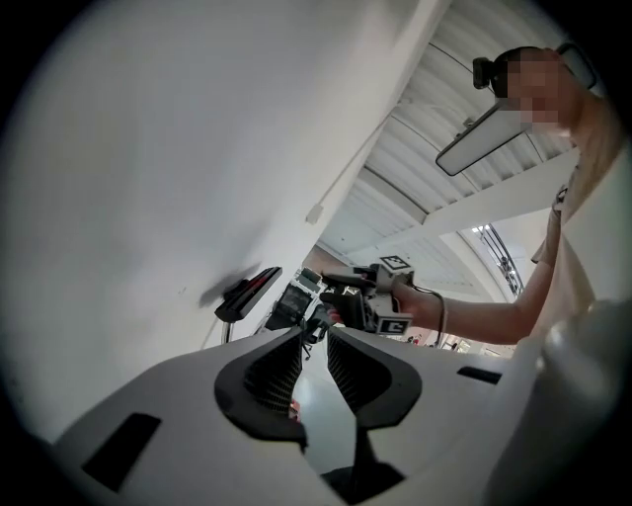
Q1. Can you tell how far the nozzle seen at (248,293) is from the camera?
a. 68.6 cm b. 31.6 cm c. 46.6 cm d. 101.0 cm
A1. b.

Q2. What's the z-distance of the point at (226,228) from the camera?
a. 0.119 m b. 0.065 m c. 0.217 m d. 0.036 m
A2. c.

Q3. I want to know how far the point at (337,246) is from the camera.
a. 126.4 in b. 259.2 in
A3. b.

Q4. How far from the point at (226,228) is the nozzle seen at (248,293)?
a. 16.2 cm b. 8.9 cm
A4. a.

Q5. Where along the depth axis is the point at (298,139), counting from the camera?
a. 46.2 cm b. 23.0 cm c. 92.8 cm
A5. b.

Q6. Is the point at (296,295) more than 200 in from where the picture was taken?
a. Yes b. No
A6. b.

